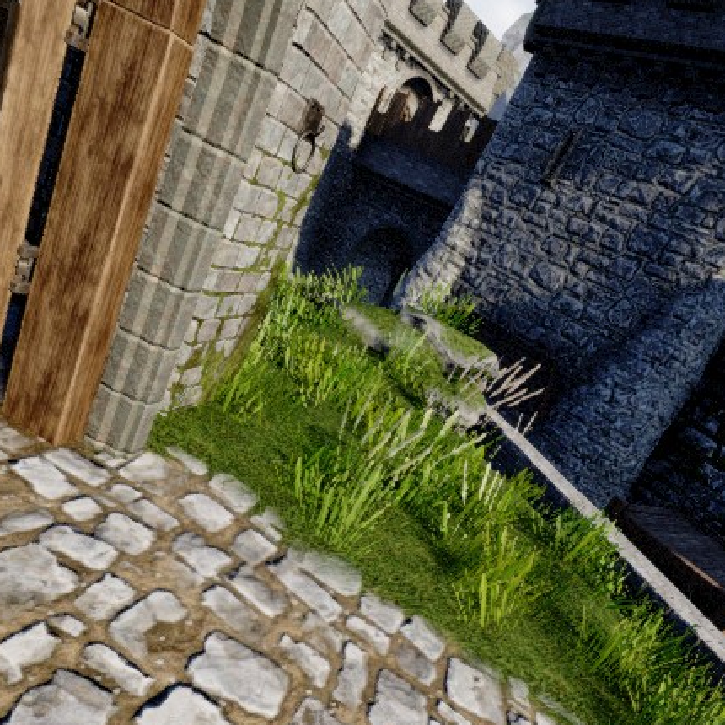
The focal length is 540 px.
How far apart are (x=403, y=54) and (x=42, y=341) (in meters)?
30.1

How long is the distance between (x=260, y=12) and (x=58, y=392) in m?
2.13

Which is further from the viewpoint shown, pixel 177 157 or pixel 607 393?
pixel 607 393

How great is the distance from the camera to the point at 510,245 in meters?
19.9

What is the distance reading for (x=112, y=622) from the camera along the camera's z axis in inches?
84.1

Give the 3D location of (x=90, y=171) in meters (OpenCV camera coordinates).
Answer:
(-1.32, -0.91, 2.71)

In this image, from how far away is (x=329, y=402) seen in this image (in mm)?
5777

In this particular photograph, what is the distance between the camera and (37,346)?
295 cm

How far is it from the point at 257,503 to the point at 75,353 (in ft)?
4.58

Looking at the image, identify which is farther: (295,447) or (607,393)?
(607,393)

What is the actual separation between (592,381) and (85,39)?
16602 millimetres

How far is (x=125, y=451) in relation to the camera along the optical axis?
126 inches

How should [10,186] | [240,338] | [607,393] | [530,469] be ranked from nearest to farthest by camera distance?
[10,186]
[240,338]
[530,469]
[607,393]

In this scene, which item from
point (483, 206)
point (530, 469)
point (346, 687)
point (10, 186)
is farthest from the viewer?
point (483, 206)

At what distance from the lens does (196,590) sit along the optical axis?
2.51 m

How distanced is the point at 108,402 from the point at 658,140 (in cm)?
1854

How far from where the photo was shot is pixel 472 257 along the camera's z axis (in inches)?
821

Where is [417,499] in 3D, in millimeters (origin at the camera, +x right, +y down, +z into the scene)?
(478, 1221, 4633)

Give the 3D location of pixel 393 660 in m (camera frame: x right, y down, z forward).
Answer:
(0.17, 1.59, 2.71)

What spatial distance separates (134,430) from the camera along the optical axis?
315cm

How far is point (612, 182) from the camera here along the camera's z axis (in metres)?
17.8

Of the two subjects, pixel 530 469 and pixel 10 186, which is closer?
pixel 10 186

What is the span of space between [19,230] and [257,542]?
2084 mm
